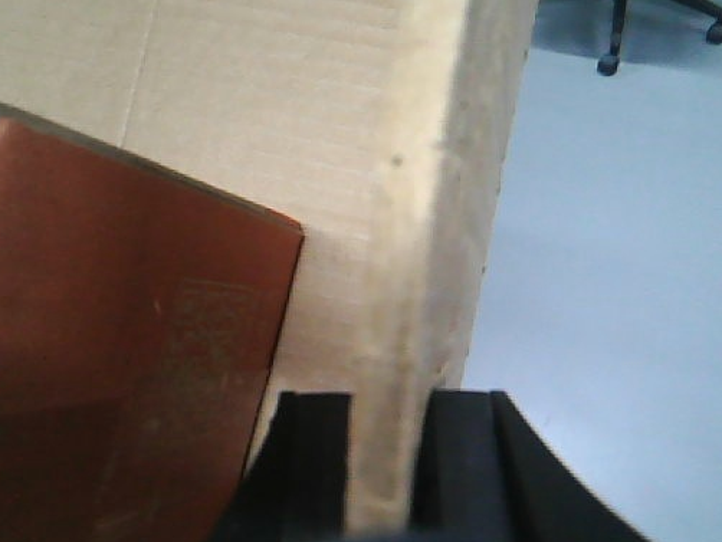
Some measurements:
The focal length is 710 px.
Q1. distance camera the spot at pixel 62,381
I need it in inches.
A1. 6.5 in

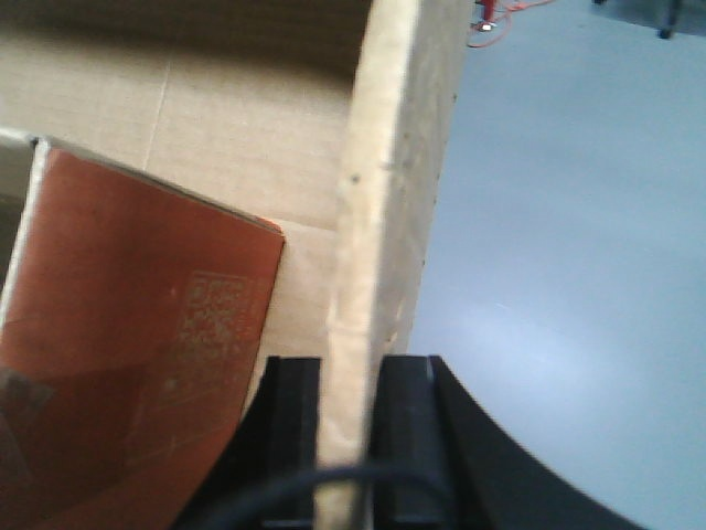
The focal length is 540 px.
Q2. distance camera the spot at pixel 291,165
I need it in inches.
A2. 10.7 in

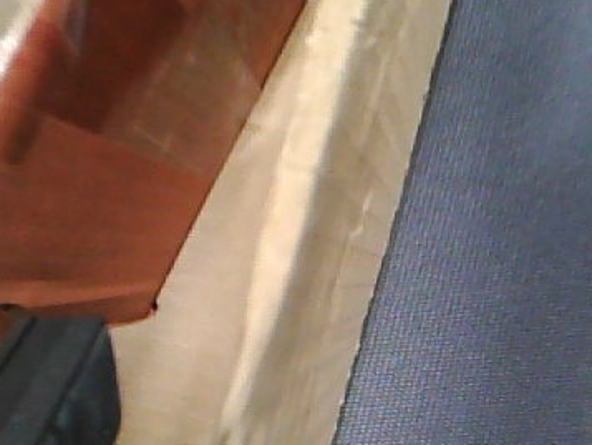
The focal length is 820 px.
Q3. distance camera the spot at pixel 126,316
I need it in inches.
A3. 11.4 in

